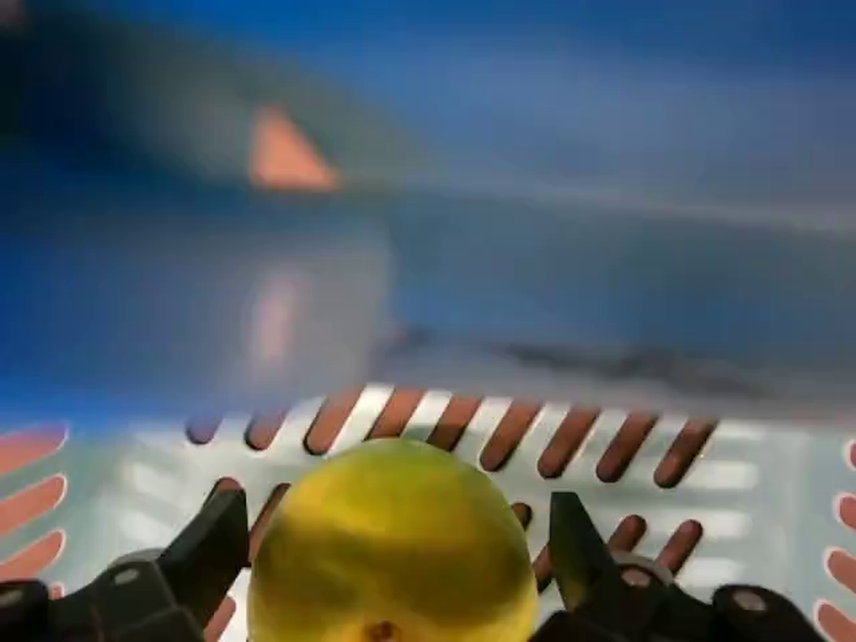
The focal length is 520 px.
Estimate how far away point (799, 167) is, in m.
0.18
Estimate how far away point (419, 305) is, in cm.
18.6
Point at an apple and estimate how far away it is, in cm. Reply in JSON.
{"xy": [392, 546], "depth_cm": 12.5}
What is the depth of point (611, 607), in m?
0.09
